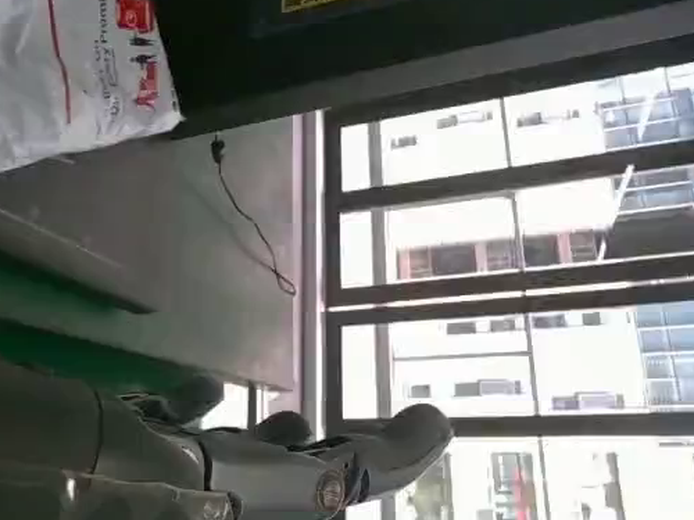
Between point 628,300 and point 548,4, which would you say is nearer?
point 548,4

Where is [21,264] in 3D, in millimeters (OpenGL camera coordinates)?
(-197, -2, -347)

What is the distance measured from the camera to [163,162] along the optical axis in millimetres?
498

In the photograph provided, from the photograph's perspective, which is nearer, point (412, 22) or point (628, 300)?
point (412, 22)

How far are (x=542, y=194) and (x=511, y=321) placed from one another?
576mm

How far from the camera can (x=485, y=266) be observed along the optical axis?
2.71 meters

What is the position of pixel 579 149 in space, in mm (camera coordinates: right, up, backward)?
(1001, 481, -2711)

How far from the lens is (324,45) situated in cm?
44.1

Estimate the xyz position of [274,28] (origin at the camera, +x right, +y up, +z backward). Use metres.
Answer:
(-0.057, 0.178, -0.461)

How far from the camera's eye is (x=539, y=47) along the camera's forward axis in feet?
1.32

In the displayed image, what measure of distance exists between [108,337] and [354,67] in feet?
0.89

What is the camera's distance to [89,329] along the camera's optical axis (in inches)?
16.62

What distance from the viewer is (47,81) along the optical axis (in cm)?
29.4

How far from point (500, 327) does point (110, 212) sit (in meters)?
2.37

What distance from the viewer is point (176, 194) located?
0.52 m

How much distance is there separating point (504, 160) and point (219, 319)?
2424 mm

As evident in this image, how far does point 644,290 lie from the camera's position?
8.028 ft

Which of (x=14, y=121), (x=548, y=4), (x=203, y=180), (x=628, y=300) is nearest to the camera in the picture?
(x=14, y=121)

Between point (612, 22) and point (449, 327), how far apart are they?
237.0 cm

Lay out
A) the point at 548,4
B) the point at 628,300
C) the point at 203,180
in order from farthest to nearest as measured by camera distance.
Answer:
the point at 628,300 > the point at 203,180 > the point at 548,4

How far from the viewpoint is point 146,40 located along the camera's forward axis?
37.4cm

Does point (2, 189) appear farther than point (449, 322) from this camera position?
No

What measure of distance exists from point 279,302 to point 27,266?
1.508ft
